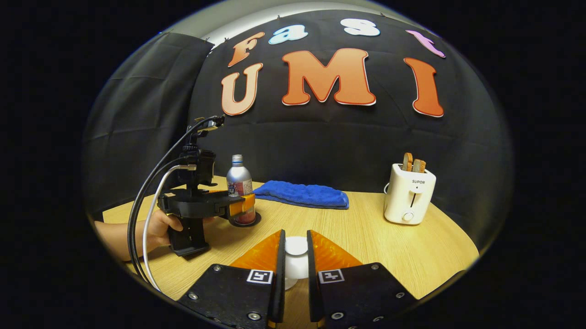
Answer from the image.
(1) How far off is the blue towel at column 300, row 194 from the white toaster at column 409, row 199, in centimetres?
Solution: Roughly 36cm.
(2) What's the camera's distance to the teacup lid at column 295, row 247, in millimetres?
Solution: The camera is 115mm from the teacup lid at column 295, row 247.
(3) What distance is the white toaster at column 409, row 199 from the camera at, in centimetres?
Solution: 28cm.
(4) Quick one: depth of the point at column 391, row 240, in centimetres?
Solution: 25cm, roughly.
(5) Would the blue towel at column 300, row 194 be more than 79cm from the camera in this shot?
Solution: No.
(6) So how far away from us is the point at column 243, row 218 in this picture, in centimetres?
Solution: That's 35cm.
